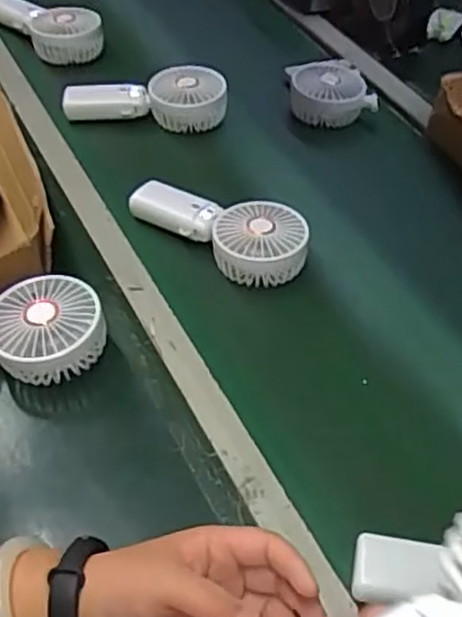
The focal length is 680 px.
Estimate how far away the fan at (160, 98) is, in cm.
78.6
